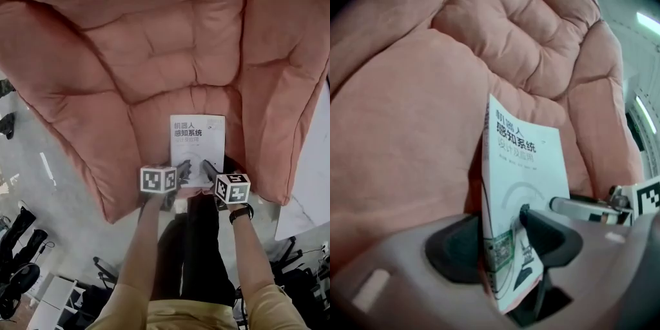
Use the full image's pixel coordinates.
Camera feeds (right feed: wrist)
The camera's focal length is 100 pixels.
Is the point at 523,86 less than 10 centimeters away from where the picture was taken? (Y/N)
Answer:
N.
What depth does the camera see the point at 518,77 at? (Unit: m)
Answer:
~0.164 meters.
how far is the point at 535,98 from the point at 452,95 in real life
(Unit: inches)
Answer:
~8.4 inches.
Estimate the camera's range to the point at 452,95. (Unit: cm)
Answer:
~6.4 centimeters.
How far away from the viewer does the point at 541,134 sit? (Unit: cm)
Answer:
~16.9 centimeters.
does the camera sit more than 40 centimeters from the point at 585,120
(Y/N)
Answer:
N.
